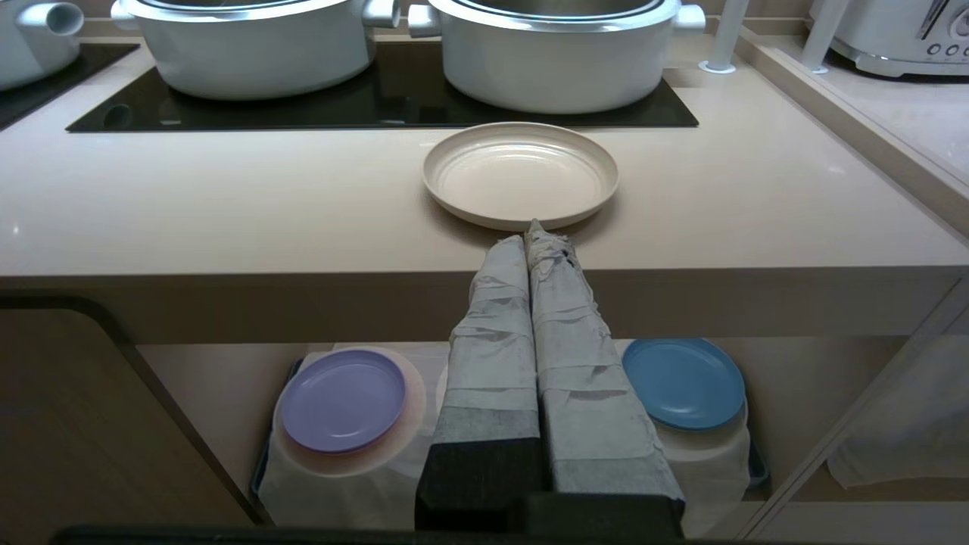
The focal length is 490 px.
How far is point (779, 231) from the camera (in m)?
0.45
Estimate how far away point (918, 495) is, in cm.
76.1
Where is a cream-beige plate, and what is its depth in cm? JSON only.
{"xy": [512, 172], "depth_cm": 52.0}
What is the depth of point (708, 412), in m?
0.75
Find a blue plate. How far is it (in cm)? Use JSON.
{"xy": [684, 373], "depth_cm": 80.7}
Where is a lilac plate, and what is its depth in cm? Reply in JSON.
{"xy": [348, 392], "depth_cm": 79.2}
